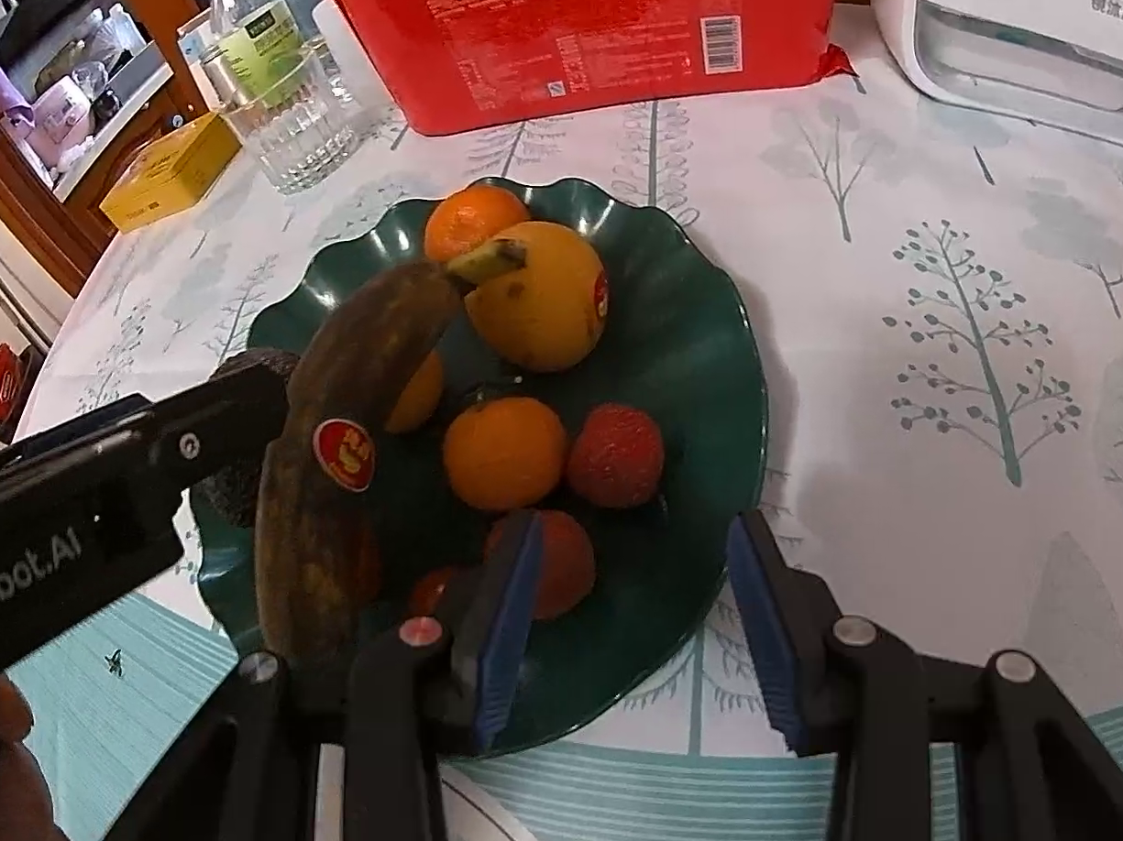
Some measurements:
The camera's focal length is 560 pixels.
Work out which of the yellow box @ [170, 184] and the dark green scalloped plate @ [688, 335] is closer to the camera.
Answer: the dark green scalloped plate
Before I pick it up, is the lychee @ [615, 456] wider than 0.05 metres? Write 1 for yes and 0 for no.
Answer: 0
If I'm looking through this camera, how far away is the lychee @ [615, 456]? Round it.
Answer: 0.17 metres
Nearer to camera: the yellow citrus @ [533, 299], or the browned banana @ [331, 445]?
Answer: the browned banana
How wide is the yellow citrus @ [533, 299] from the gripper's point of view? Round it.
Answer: 0.04 metres
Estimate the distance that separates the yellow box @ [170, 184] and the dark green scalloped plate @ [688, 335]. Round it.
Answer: 0.51 metres
